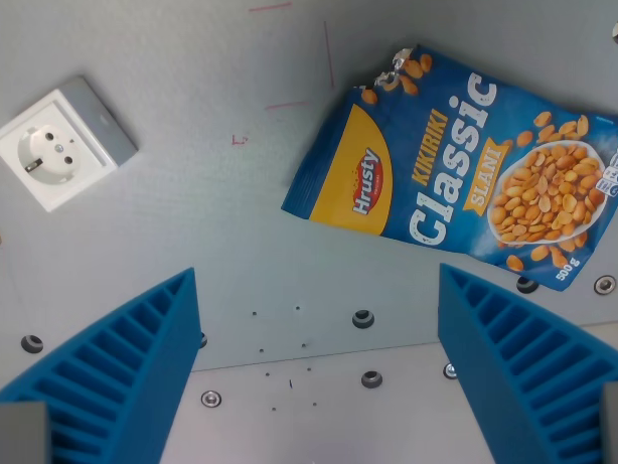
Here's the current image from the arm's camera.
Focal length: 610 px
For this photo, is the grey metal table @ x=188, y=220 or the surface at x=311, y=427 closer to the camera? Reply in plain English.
I'd say the grey metal table @ x=188, y=220.
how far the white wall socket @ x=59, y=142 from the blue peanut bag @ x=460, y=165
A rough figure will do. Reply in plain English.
About 11 inches apart.
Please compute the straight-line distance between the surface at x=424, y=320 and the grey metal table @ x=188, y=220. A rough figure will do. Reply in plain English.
Approximately 8 inches.
